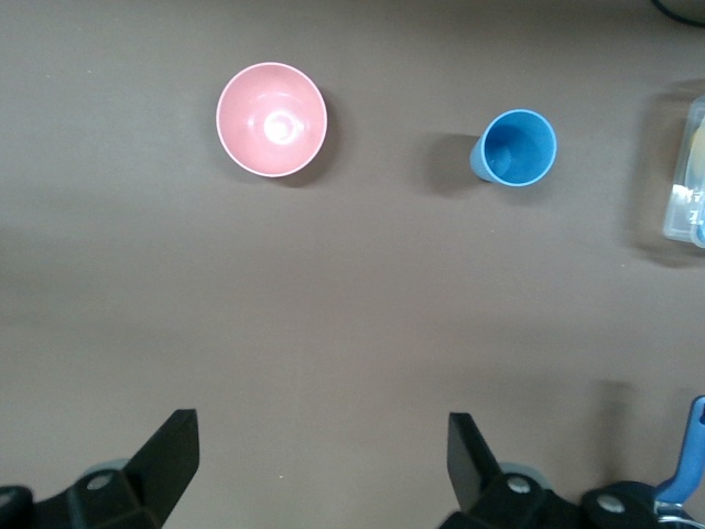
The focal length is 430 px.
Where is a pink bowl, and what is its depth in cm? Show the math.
Pixel: (270, 116)
Endpoints: (232, 79), (311, 159)
Apparent span = sqrt((311 - 232)^2 + (159 - 79)^2) = 112 px
Real span: about 13.4 cm
Distance = focal length * real span / apparent span = 430 * 13.4 / 112 = 51.4 cm
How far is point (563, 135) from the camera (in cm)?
56.5
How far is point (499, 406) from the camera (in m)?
0.615
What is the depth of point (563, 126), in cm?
56.3
